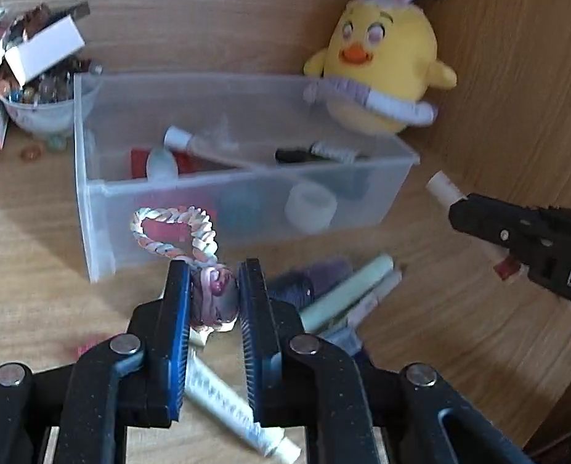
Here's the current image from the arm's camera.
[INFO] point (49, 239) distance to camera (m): 0.229
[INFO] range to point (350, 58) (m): 0.401
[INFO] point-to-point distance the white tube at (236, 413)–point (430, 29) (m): 0.433
